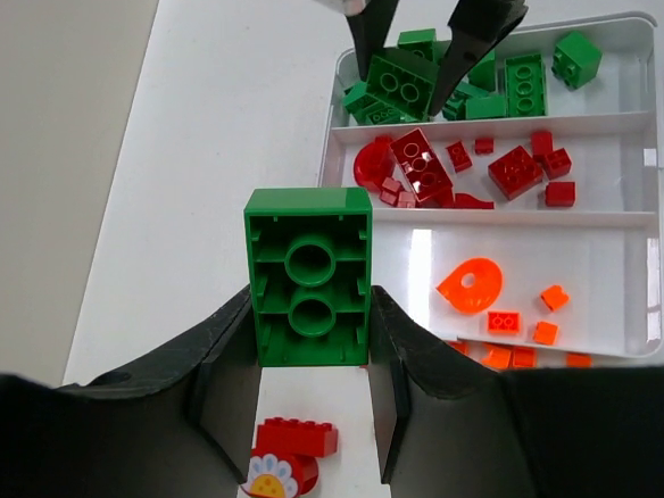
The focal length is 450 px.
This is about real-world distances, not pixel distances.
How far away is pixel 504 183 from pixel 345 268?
28.5cm

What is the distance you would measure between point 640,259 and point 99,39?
0.621 meters

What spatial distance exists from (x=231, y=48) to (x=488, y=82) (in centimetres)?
33.1

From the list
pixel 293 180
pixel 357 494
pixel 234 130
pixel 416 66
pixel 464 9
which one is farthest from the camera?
pixel 234 130

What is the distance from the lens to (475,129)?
15.18 inches

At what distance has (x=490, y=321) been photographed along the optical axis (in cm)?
35.4

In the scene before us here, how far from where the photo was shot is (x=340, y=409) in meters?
0.391

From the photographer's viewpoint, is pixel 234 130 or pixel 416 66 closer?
pixel 416 66

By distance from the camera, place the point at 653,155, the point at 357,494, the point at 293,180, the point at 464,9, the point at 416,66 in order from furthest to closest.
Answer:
1. the point at 293,180
2. the point at 357,494
3. the point at 653,155
4. the point at 416,66
5. the point at 464,9

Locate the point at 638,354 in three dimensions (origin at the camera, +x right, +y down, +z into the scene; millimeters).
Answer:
(218, 75, 314)

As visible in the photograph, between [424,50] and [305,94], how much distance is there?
0.510 ft

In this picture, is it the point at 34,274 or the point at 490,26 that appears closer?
the point at 490,26

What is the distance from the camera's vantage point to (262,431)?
0.380 meters

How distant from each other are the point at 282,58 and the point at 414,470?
0.532 metres

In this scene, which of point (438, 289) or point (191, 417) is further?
point (438, 289)

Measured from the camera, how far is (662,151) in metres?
0.315

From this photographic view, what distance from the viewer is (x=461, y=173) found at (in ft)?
1.311

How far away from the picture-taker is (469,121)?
377 mm

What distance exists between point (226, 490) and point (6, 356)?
480 mm

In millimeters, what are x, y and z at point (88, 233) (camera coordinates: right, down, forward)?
(-299, -19, 541)

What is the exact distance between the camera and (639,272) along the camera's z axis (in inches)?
12.99

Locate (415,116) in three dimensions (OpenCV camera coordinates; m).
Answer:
(0.059, -0.094, 0.316)

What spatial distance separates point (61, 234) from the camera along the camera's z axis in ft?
1.661
